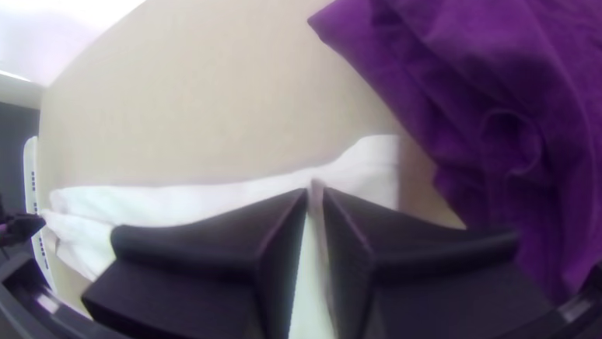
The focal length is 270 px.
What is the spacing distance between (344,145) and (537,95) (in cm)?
12.5

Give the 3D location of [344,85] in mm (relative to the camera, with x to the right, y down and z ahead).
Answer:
(30, -56, 174)

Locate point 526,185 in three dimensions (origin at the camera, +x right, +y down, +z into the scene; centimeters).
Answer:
(9.4, 1.2, 8.3)

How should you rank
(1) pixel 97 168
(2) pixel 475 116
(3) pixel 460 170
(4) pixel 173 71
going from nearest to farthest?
1. (2) pixel 475 116
2. (3) pixel 460 170
3. (4) pixel 173 71
4. (1) pixel 97 168

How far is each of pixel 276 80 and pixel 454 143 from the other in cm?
13.4

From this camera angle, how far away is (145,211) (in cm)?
22.3

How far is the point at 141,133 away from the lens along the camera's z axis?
9.96 inches

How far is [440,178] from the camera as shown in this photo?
131mm

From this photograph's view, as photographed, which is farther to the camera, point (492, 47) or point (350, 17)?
point (350, 17)

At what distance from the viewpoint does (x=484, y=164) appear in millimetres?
99

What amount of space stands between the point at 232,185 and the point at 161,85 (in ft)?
0.45

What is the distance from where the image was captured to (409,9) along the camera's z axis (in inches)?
3.50

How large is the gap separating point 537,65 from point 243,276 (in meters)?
0.10

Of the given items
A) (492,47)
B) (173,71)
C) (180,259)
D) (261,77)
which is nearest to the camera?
(180,259)

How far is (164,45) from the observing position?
0.24 meters

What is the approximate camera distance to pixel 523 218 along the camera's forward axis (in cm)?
9.1

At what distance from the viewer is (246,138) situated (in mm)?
202

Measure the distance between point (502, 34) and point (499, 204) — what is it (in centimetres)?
7.8

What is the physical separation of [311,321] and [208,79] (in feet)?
0.71

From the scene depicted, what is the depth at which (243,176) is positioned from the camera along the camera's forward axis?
0.669 feet

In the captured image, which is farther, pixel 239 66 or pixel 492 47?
pixel 239 66

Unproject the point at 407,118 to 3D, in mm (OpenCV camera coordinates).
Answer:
(53, -24, 124)

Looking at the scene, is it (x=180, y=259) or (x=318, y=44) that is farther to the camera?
(x=318, y=44)
